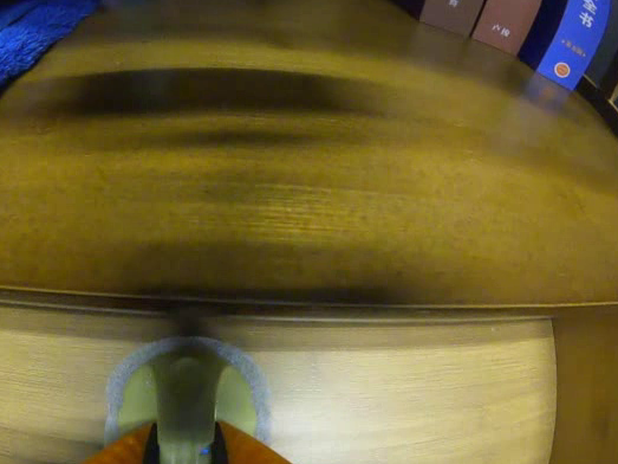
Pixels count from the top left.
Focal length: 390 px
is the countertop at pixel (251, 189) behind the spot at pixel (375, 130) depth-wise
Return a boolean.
false

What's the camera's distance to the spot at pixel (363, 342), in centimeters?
19.2 cm

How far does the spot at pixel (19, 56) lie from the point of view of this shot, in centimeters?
9.9 cm

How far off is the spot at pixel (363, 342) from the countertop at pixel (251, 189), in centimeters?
13.2 cm

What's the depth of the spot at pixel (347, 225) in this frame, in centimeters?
9.2 cm

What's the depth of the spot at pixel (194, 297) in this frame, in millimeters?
74 mm

